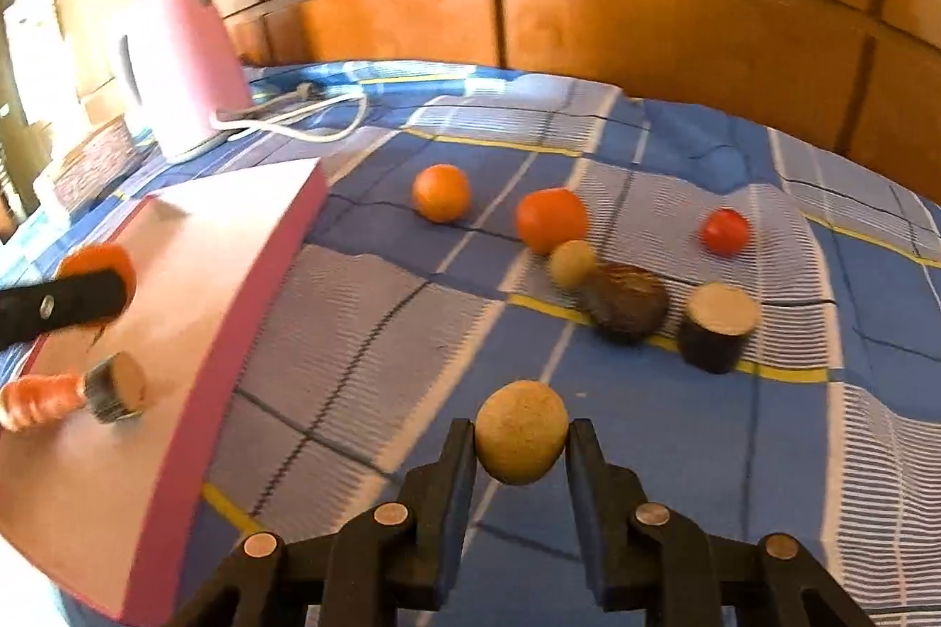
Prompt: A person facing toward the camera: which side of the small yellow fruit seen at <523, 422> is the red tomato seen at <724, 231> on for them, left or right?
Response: Left.

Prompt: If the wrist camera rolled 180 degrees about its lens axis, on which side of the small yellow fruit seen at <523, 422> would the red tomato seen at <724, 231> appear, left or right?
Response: Left.

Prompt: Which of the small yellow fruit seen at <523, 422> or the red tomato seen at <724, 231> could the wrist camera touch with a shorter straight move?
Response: The small yellow fruit.

